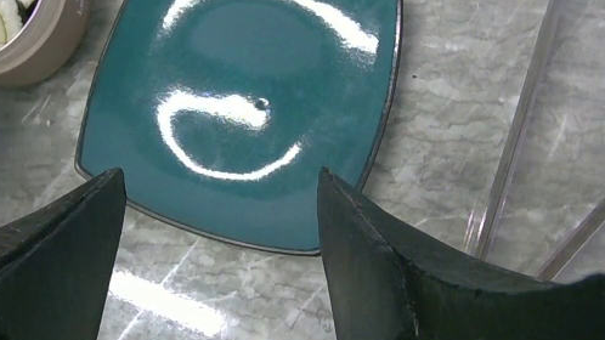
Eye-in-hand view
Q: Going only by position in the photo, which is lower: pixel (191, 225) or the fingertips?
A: Pixel (191, 225).
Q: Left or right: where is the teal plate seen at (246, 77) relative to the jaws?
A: Right.
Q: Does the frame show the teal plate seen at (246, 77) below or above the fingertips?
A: Above.
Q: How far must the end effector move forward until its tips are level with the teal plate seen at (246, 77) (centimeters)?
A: About 13.4 cm.
